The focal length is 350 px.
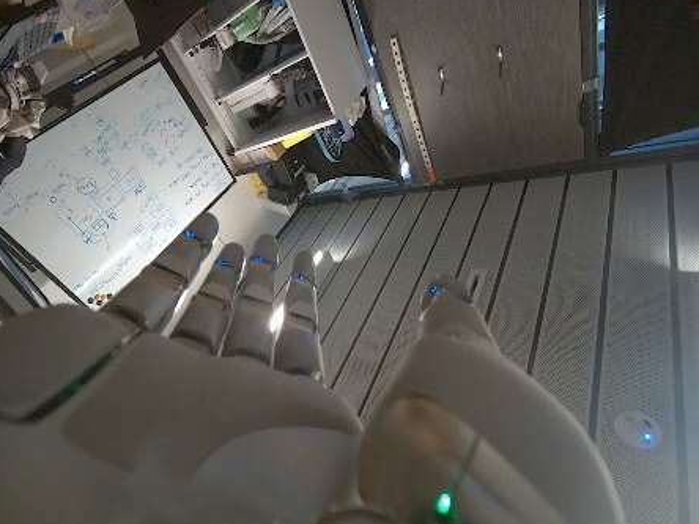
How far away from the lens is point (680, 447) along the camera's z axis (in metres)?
1.112

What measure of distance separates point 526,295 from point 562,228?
16.30 inches

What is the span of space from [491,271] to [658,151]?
0.908 meters

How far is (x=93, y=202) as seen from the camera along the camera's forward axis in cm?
166.4

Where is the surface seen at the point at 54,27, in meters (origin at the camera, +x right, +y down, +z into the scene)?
(-0.743, -0.544, 0.823)

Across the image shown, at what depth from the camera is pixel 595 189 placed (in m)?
1.915

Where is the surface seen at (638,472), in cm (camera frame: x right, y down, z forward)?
(84.2, 57.7, 110.2)

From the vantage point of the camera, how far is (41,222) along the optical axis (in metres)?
1.503

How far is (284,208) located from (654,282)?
213.9 centimetres

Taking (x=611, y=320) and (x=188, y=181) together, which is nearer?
(x=611, y=320)

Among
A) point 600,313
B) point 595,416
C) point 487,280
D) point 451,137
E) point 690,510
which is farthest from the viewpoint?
point 451,137

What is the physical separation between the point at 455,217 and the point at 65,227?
2116 millimetres

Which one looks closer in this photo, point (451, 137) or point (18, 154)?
point (18, 154)

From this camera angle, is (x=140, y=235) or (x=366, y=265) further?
(x=366, y=265)

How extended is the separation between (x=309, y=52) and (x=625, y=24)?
4.346ft

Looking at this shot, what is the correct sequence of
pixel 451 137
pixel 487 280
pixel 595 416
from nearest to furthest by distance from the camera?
pixel 595 416 → pixel 487 280 → pixel 451 137

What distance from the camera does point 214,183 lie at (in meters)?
2.175

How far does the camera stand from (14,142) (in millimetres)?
1137

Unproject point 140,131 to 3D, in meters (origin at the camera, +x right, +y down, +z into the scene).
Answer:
(-1.147, -0.661, 1.825)

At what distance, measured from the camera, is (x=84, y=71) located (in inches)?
65.58

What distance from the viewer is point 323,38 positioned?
5.918 ft

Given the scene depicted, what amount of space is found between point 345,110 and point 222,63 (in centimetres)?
91.6

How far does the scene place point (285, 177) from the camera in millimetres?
2506
